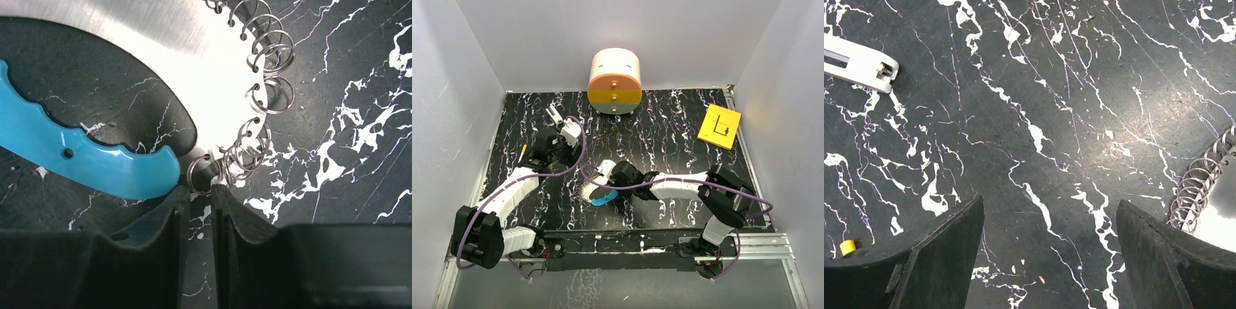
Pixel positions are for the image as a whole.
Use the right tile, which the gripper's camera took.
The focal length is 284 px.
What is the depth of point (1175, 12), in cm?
25.4
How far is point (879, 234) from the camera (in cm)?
30.0
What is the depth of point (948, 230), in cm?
10.2
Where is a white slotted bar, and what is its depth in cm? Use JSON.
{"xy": [857, 65], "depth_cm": 28.9}
